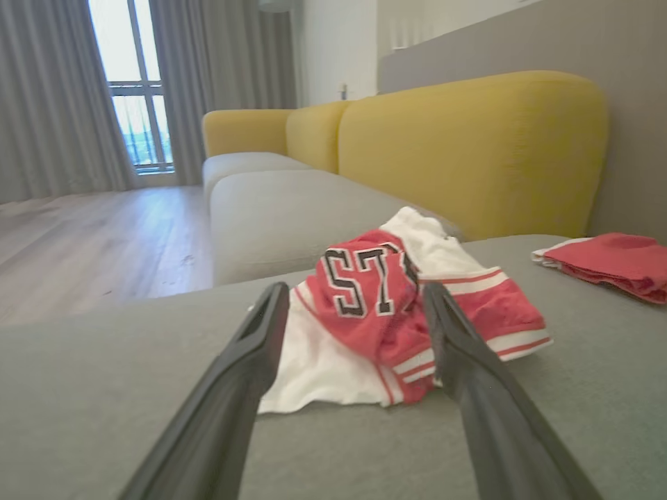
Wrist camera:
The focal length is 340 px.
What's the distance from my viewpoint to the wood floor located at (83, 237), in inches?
77.1 in
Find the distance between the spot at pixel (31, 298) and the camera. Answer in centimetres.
127.4 cm
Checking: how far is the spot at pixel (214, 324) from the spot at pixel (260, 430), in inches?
5.9 in
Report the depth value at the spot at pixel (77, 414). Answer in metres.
0.239 m
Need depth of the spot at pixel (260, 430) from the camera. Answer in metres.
0.219 m
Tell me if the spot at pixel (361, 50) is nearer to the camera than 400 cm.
yes
